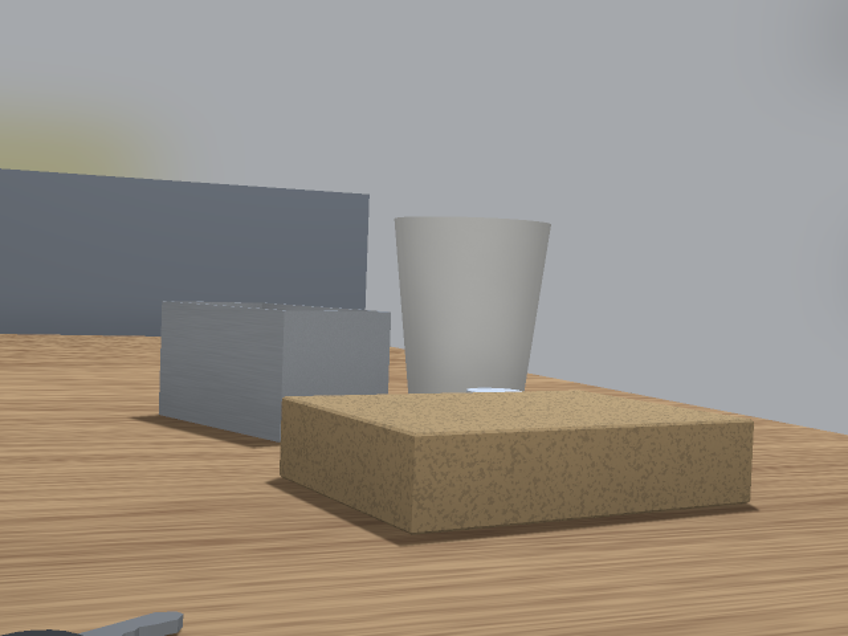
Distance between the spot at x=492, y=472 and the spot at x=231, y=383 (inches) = 8 in
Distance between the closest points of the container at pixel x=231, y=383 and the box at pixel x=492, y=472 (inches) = 3 in
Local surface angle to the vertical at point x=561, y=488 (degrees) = 0°
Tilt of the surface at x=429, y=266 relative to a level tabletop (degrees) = 83°
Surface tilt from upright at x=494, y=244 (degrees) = 7°
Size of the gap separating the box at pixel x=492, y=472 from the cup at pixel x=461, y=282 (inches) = 3 in
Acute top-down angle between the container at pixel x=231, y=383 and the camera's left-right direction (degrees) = 47°
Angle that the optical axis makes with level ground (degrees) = 2°
